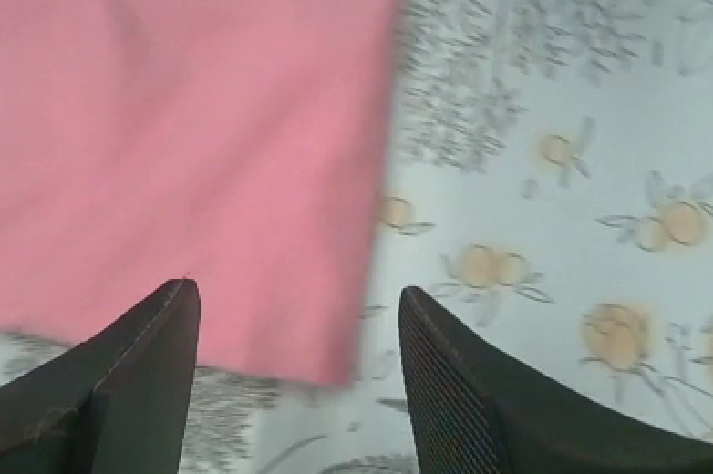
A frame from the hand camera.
To be in line with the pink cloth @ (64, 19), the fingertips should slide 0.074 m left.
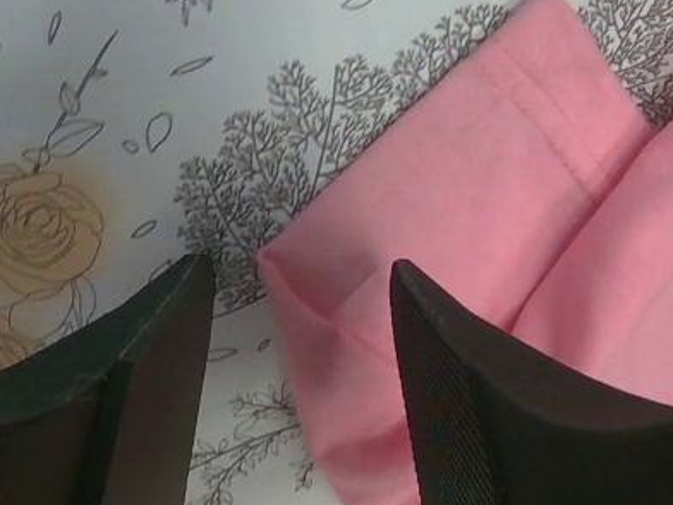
To be in line with the pink fabric @ (668, 261), the fingertips should slide 0.086 m right.
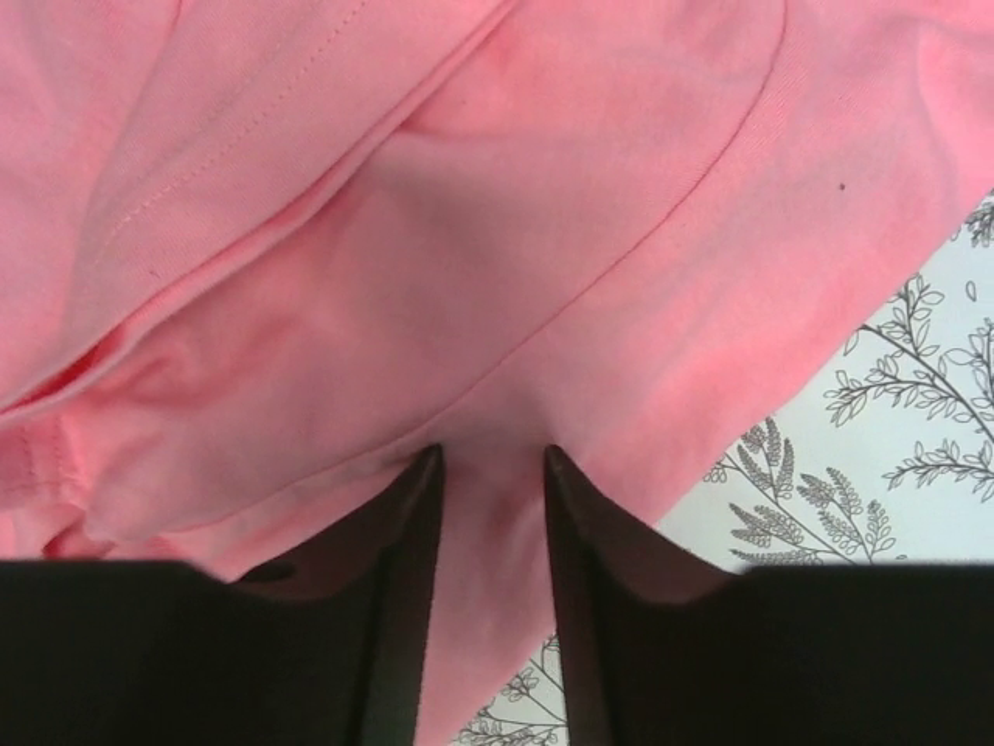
To be in line with the pink cloth @ (319, 240), the fingertips should slide 0.036 m left.
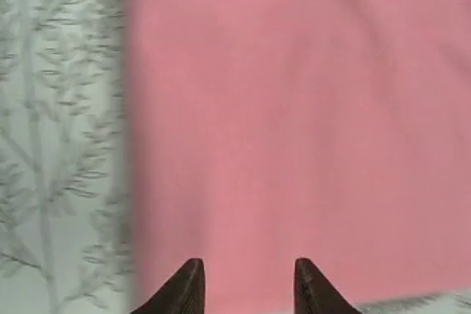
To be in line with the pink cloth @ (423, 62), the fingertips should slide 0.067 m right.
